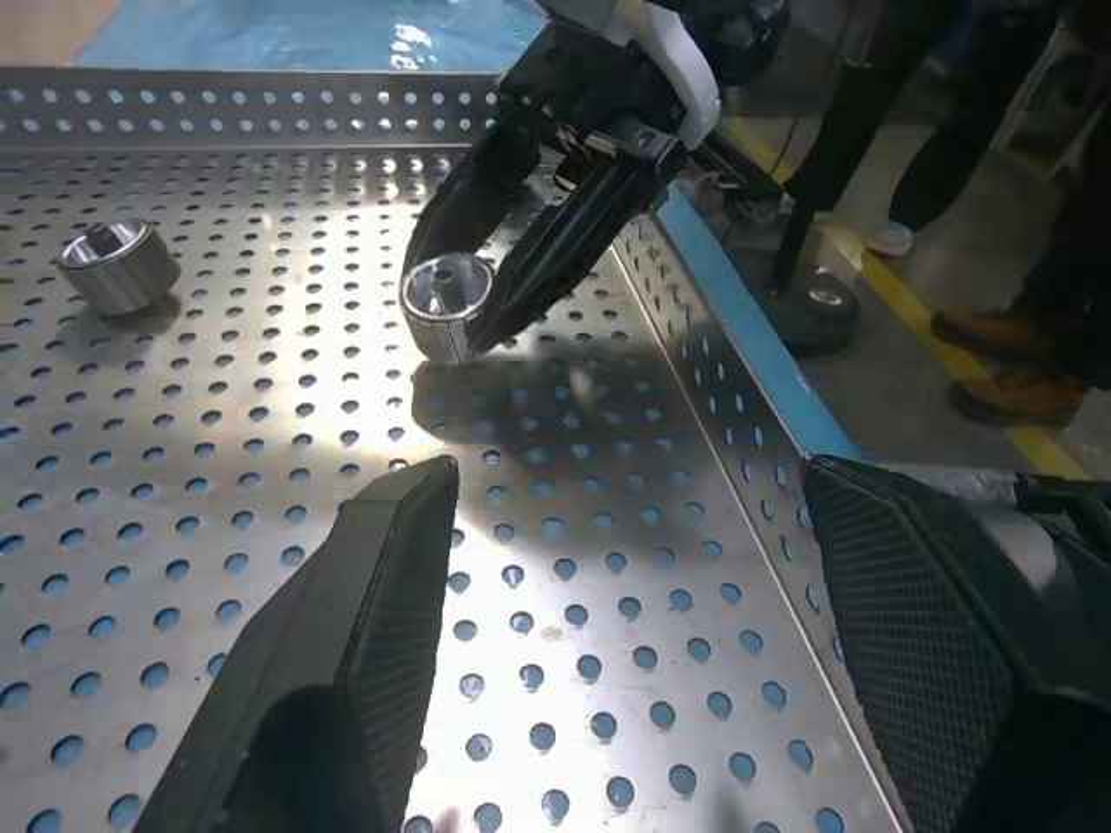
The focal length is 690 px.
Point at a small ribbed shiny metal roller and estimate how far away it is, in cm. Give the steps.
Pixel: (122, 268)
Endpoints: (82, 295), (159, 238)
Span in the image = √((159 − 82)² + (295 − 238)²) = 96 px
Real span ≈ 3.4 cm
Distance = focal length × real span / span in the image = 690 × 3.4 / 96 = 24.4 cm
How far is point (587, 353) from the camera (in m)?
0.263
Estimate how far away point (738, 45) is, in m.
0.229
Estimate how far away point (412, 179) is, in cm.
35.4
